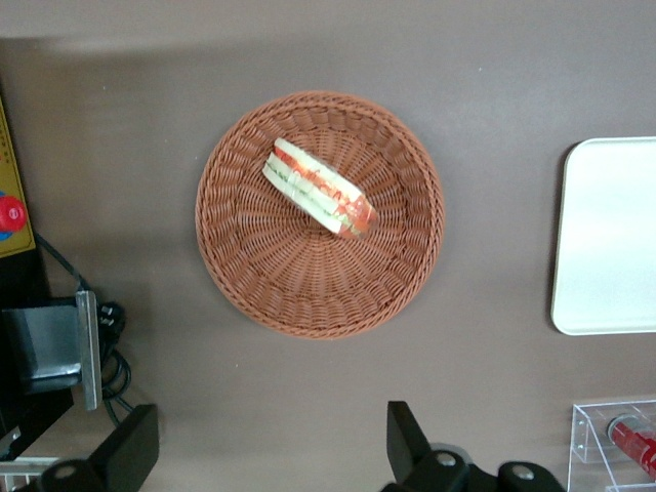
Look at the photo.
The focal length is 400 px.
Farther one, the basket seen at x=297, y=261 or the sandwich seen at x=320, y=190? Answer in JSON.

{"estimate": "basket"}

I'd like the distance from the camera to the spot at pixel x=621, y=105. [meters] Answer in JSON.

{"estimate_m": 0.499}

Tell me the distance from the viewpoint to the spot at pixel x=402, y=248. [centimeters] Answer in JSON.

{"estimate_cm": 51.6}

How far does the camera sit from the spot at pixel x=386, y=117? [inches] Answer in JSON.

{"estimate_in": 17.5}

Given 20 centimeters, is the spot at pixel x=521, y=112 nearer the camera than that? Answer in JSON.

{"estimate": false}

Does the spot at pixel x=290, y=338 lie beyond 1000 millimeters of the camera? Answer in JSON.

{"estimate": false}

